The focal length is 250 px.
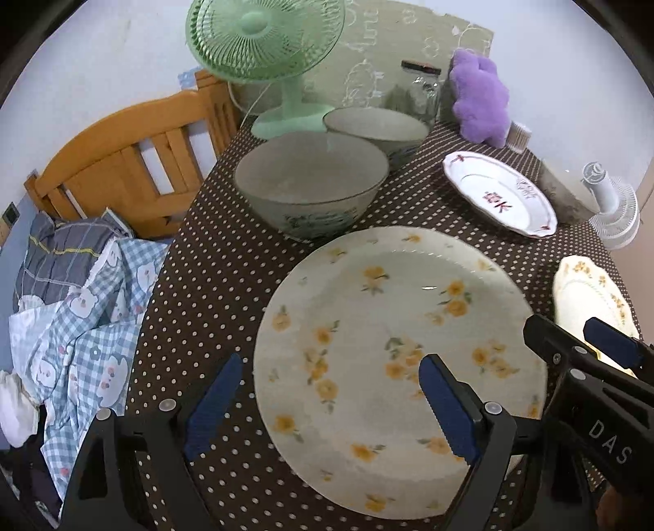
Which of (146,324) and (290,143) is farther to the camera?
(290,143)

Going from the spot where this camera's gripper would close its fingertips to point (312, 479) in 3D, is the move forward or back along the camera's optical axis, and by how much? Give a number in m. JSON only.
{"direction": "back", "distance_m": 0.033}

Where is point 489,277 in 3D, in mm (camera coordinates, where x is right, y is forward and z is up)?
(126, 169, 5)

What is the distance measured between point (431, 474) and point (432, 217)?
9.37 inches

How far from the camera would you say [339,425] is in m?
0.125

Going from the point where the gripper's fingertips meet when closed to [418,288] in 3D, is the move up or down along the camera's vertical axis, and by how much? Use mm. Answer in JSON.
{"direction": "up", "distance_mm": 31}

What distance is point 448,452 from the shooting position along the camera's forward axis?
0.374 feet

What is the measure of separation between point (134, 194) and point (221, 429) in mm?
736

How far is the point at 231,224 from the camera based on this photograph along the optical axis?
244mm

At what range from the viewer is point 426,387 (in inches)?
3.88

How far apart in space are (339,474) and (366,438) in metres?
0.029

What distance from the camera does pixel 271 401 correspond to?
0.399 feet

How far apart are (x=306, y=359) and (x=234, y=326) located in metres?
0.072

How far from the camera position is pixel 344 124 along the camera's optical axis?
27.4 cm

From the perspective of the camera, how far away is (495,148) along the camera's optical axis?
38.9 cm

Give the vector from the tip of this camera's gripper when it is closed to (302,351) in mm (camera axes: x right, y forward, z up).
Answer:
(-16, 14, -5)

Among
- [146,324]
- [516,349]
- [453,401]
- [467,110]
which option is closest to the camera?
[453,401]

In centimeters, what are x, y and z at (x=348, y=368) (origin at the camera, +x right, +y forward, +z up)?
(1.2, 15.4, -5.4)

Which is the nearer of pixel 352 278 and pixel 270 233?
pixel 352 278

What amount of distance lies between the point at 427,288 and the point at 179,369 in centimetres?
20.2

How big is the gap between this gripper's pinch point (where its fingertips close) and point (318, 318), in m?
0.035

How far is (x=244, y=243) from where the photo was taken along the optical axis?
9.03 inches

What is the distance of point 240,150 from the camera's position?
0.339 m

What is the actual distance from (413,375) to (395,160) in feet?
0.702

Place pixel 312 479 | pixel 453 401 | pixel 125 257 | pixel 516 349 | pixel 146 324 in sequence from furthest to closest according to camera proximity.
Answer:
pixel 125 257
pixel 146 324
pixel 516 349
pixel 312 479
pixel 453 401

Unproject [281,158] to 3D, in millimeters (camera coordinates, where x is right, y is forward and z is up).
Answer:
(-45, 214, 118)

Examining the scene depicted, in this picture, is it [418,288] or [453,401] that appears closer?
[453,401]
